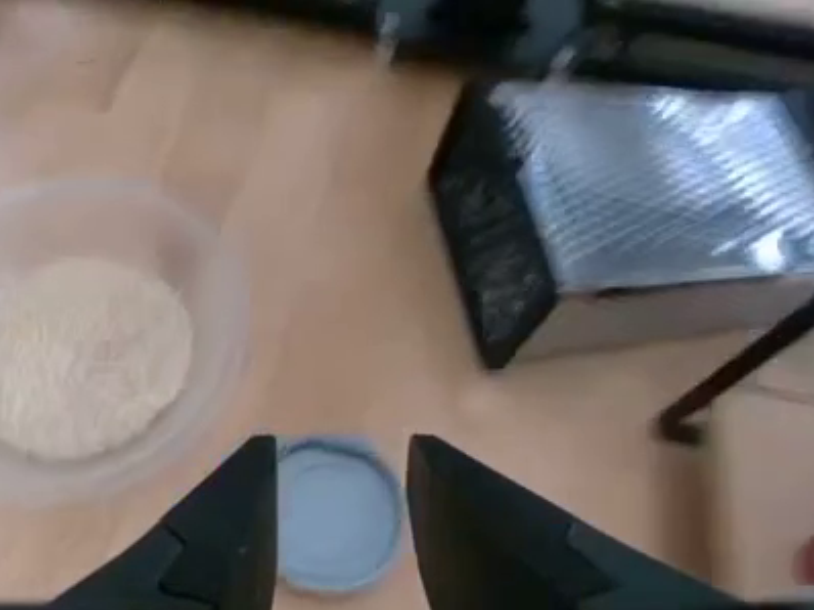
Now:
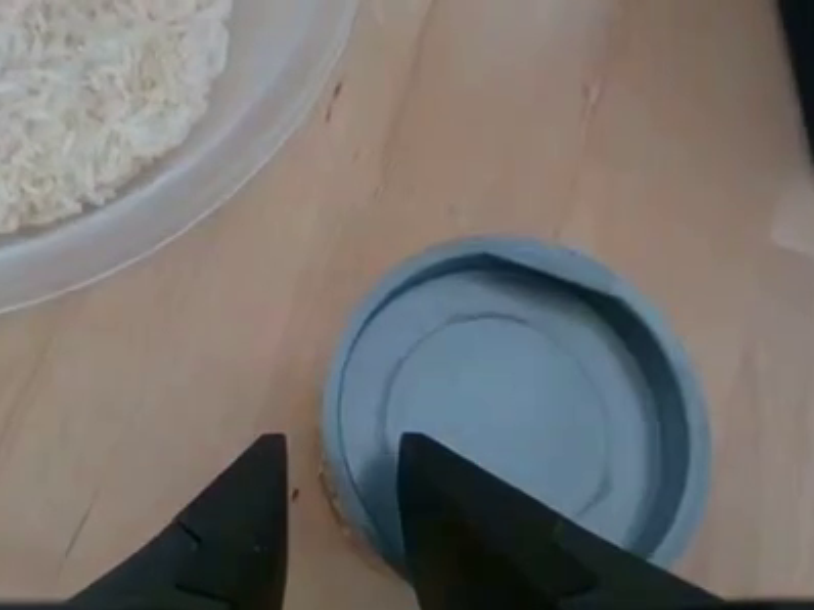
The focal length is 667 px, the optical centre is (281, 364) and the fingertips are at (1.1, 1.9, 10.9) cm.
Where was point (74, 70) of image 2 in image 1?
[120, 372]
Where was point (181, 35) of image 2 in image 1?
[170, 352]
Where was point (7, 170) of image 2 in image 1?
[95, 424]
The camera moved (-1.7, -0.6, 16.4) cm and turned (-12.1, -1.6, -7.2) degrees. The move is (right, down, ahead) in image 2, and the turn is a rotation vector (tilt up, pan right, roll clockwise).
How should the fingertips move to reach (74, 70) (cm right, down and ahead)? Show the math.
In image 1: (120, 372)
Lens distortion: small
Without the rotation = (120, 372) rotated by (12.1, 1.6, 7.2) degrees = (145, 210)
Disparity in y = 210 - 70 = 140 px
Pixels from centre = 210 - 364 = -154 px
Depth = (focal length * move down - pixels from centre * move ahead) / disparity = (667 * (-0.6) - (-154) * 16.4) / 140 = (-400.2 - (-2525.6)) / 140 = 2125.4 / 140 = 15.2 cm
Right of the camera = (x - centre x) * depth / focal length = (74 - 281) * 15.2 / 667 = -4.7 cm
Down from the camera = (y - centre y) * depth / focal length = (70 - 364) * 15.2 / 667 = -6.7 cm
From the fingertips = (right, down, depth) - fingertips = (-4.7, -6.7, 15.2) - (1.1, 1.9, 10.9) = (-5.8, -8.6, 4.3) cm
Between the fingers? no
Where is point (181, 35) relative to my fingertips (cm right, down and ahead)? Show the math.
In image 1: (170, 352)
Lens distortion: small
Without the rotation = (170, 352) rotated by (12.1, 1.6, 7.2) degrees = (198, 196)
Disparity in y = 196 - 35 = 161 px
Pixels from centre = 196 - 364 = -168 px
Depth = (focal length * move down - pixels from centre * move ahead) / disparity = (667 * (-0.6) - (-168) * 16.4) / 161 = (-400.2 - (-2755.2)) / 161 = 2355 / 161 = 14.6 cm
Right of the camera = (x - centre x) * depth / focal length = (181 - 281) * 14.6 / 667 = -2.2 cm
Down from the camera = (y - centre y) * depth / focal length = (35 - 364) * 14.6 / 667 = -7.2 cm
From the fingertips = (right, down, depth) - fingertips = (-2.2, -7.2, 14.6) - (1.1, 1.9, 10.9) = (-3.3, -9.1, 3.7) cm
Between the fingers? no
